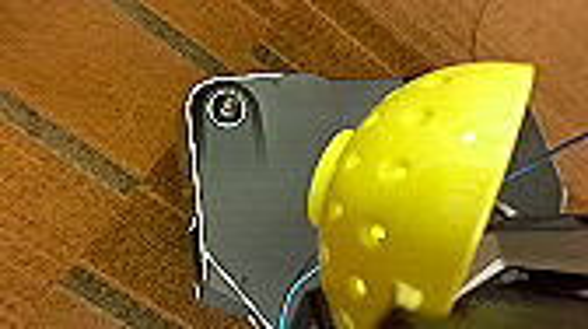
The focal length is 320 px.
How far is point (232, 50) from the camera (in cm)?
77.8
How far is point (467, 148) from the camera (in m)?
0.077
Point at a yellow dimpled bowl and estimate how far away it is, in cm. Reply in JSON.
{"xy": [407, 173], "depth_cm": 8.3}
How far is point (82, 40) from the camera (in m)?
0.686
